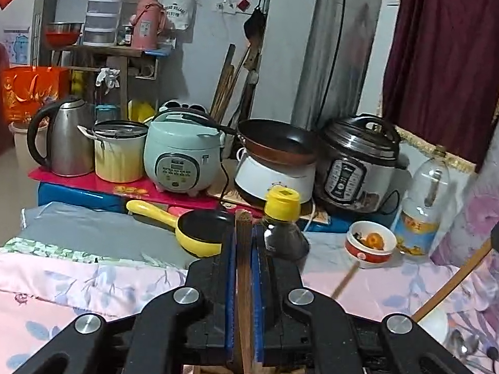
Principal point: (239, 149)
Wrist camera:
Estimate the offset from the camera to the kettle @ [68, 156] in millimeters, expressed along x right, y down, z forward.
(-504, 4, 817)
